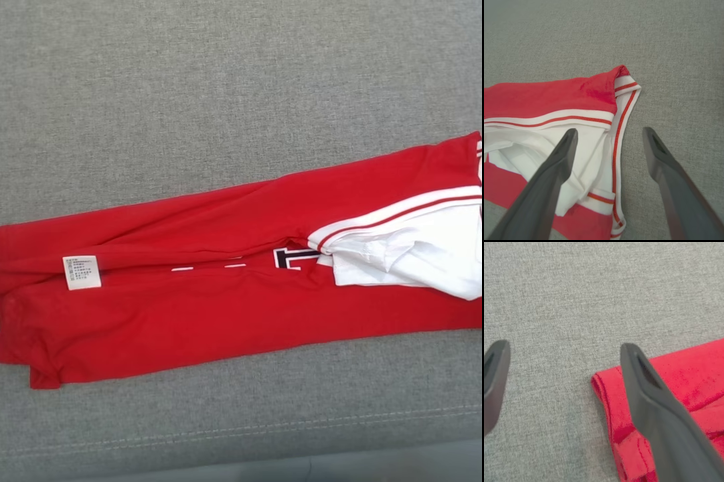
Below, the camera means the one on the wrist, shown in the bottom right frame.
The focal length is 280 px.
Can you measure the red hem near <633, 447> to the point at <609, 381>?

3.7 centimeters.

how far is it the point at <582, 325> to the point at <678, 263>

9.7 centimeters.

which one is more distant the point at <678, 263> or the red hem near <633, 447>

The point at <678, 263>.

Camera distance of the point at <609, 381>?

16.2 centimeters.

